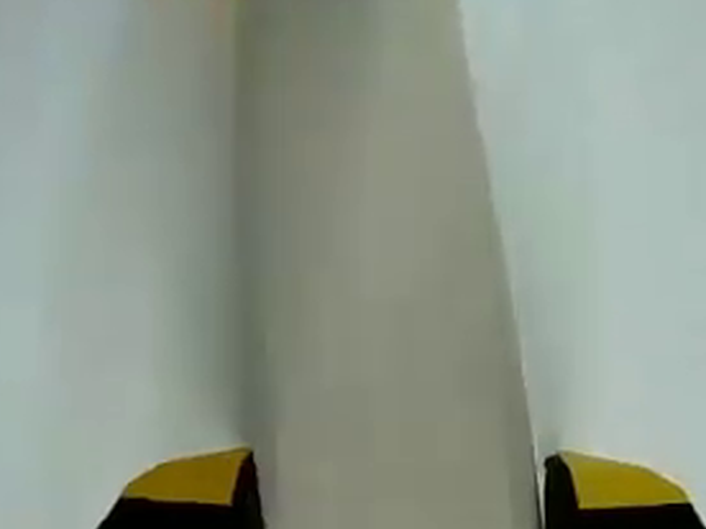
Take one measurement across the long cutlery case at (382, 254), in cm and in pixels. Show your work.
Physical size ~ 5.3 cm
Edges: (244, 275), (499, 237)
Size in the image = sqrt((499 - 244)**2 + (275 - 237)**2) = 258 px
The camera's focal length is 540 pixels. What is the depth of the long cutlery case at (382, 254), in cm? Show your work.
Distance from the camera = focal length * physical size / size in the image = 540 * 5.3 / 258 = 11.1 cm
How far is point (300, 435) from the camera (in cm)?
9.3
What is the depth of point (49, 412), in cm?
12.1
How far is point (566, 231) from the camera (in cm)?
13.9
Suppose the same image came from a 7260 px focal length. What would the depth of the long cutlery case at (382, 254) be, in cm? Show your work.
Distance from the camera = focal length * physical size / size in the image = 7260 * 5.3 / 258 = 149.1 cm
